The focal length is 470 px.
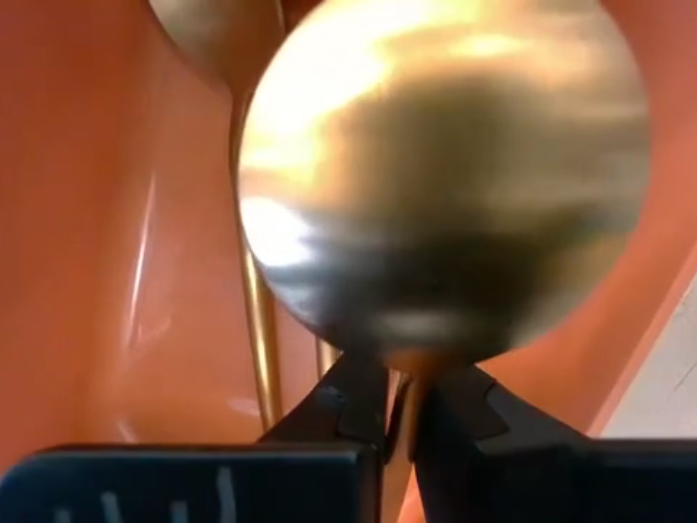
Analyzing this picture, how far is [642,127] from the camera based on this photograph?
0.06 metres

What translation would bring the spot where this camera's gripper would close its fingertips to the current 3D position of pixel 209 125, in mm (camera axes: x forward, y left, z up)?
(17, 48, 56)

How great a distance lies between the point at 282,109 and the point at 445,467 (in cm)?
5.6

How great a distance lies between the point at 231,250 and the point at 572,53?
0.10 meters

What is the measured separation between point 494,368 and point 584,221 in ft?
0.31

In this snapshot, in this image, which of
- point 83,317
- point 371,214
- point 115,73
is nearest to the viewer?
point 371,214

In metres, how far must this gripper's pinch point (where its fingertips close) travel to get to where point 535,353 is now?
0.06

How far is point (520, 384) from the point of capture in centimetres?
15.1

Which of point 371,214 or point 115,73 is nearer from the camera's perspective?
point 371,214

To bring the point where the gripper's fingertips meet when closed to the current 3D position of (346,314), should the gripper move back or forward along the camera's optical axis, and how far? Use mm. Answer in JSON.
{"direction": "back", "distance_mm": 42}

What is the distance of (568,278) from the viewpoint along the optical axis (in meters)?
0.07

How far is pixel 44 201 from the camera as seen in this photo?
0.11 metres

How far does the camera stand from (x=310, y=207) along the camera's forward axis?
64mm

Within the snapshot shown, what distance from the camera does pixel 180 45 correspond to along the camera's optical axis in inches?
4.49

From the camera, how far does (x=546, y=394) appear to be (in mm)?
151

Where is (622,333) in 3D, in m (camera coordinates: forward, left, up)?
(0.144, -0.085, -0.022)

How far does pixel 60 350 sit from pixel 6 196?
5.3 centimetres

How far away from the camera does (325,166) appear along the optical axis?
62mm

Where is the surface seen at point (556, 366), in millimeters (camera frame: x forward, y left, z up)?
(148, -66, -34)

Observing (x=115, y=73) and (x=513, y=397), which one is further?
(x=115, y=73)

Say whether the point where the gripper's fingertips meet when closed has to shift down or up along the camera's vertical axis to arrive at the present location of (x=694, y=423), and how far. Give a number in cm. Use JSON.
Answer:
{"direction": "down", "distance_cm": 3.4}

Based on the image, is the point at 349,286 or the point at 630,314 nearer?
the point at 349,286

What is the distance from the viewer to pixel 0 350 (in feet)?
0.37

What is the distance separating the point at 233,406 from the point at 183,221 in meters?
0.06

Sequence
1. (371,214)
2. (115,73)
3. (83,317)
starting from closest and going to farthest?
(371,214), (115,73), (83,317)

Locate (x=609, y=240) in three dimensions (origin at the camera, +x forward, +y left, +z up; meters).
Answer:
(0.065, -0.037, 0.003)

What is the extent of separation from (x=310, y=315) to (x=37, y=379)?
0.10 meters
